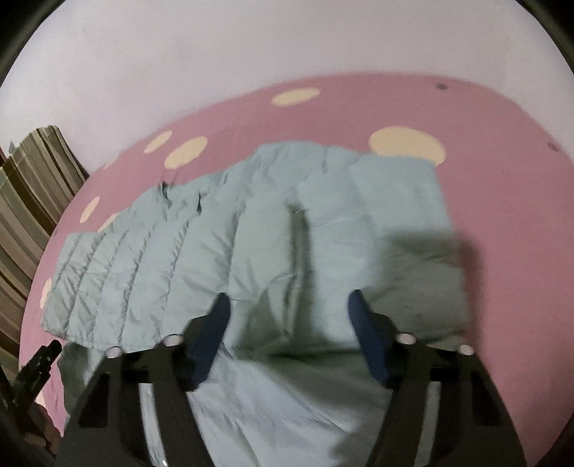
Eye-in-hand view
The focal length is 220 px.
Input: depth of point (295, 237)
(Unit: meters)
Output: About 0.169 m from the camera.
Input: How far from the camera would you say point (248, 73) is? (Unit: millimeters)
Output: Roughly 500 mm.
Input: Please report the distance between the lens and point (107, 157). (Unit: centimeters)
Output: The camera is 70.8 cm from point (107, 157).
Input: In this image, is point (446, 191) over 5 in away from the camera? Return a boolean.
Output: True
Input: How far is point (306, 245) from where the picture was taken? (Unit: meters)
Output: I'd say 0.166 m.
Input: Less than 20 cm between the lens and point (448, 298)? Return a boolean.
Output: True
